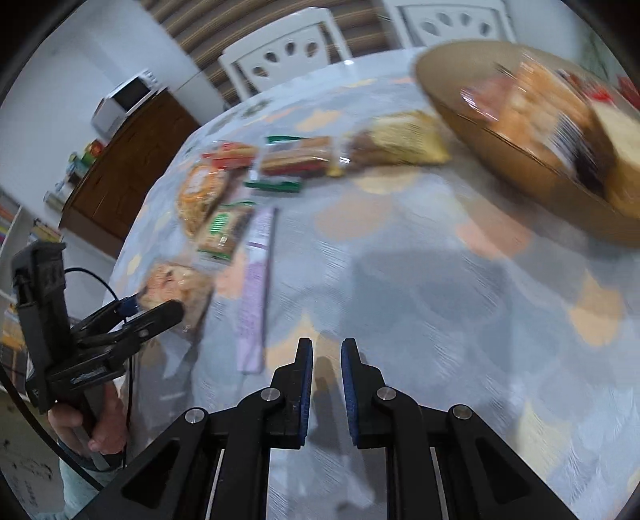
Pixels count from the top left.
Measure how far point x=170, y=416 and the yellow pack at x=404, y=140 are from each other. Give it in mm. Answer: 295 millimetres
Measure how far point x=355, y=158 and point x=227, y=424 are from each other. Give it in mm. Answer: 186 millimetres
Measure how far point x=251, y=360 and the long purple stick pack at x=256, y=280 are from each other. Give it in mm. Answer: 59 millimetres
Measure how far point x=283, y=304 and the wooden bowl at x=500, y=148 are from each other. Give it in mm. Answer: 159 millimetres
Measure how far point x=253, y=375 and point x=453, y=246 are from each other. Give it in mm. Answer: 151 millimetres
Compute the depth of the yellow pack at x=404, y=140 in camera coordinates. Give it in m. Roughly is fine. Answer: 0.15 metres
